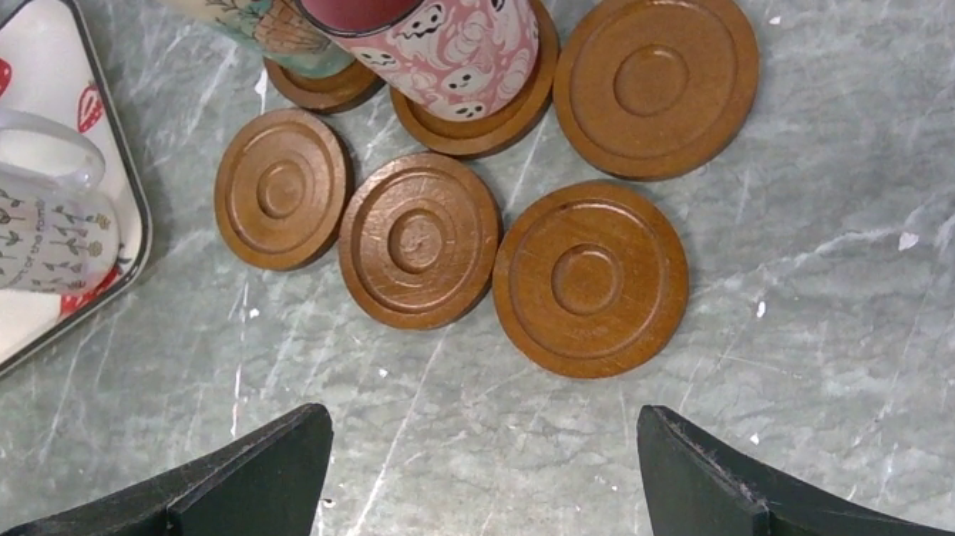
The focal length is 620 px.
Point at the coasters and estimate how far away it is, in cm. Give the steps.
Position in the image: (589, 276)
Edge pixels: (497, 312), (682, 251)
Span in the image = sqrt((682 - 497)^2 + (312 - 251)^2) = 195 px
True span ≈ 10.8 cm
Depth = focal length * true span / span in the image = 620 * 10.8 / 195 = 34.3 cm
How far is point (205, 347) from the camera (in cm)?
44.7
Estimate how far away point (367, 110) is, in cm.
40.6
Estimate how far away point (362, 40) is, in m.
0.266
